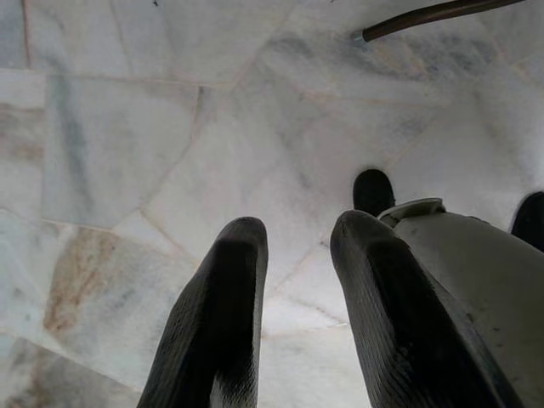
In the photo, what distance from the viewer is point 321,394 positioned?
2.274 ft

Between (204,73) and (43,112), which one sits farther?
(43,112)

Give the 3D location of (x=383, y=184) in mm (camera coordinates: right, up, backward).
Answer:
(197, 33, -628)

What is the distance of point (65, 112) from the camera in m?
0.75

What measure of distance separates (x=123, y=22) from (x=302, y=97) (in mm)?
404

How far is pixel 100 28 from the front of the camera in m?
0.72

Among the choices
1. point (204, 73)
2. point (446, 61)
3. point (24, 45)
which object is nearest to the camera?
point (446, 61)

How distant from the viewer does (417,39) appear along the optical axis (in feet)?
1.99

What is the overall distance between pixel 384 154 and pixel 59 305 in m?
0.79

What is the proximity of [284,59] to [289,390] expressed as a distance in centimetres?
65.4

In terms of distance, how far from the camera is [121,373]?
78.6 cm

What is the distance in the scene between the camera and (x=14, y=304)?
823 millimetres

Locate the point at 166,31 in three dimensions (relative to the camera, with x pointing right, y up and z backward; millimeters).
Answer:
(-216, 343, -688)

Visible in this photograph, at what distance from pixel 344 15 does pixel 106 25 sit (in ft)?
1.59

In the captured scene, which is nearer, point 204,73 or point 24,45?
point 204,73

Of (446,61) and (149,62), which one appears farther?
(149,62)

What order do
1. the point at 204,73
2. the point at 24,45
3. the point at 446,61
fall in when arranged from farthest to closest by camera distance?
1. the point at 24,45
2. the point at 204,73
3. the point at 446,61

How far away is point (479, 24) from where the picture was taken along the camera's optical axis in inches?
23.25

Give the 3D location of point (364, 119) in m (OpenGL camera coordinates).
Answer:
(0.163, 0.153, -0.631)

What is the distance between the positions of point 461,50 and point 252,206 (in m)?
0.47

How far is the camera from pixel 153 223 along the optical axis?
0.73 metres

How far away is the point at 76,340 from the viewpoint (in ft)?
2.62

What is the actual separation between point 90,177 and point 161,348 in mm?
793
